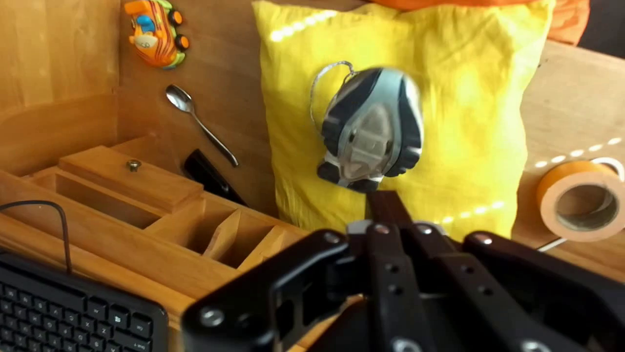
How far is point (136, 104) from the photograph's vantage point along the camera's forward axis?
0.766 metres

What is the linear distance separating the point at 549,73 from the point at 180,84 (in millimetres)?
651

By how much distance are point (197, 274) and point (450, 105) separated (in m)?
0.388

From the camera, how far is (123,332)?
32.7cm

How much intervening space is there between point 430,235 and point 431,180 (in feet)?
1.369

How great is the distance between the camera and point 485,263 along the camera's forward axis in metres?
0.114

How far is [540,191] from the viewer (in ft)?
1.920

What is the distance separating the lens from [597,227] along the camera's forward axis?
0.556 metres

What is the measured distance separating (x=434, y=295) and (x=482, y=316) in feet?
0.067

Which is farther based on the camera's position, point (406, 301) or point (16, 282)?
point (16, 282)

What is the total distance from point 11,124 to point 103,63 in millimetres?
203

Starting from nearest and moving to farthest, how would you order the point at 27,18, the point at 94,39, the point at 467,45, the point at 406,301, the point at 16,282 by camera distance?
the point at 406,301 < the point at 16,282 < the point at 467,45 < the point at 27,18 < the point at 94,39

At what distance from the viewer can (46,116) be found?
632 mm

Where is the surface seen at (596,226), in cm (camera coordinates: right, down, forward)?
(43.8, 7.6, 55.8)

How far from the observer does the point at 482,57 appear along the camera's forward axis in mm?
482

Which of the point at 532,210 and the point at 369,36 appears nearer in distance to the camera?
the point at 369,36

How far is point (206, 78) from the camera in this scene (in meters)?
0.705

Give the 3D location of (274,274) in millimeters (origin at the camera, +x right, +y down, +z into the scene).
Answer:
(-11, 27, 101)

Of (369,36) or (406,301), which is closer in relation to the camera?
(406,301)

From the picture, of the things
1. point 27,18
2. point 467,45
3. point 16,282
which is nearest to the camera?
point 16,282

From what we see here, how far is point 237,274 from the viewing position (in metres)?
0.371

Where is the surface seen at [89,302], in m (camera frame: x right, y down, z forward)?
(-0.205, 0.114, 0.327)

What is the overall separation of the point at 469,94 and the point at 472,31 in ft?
0.277
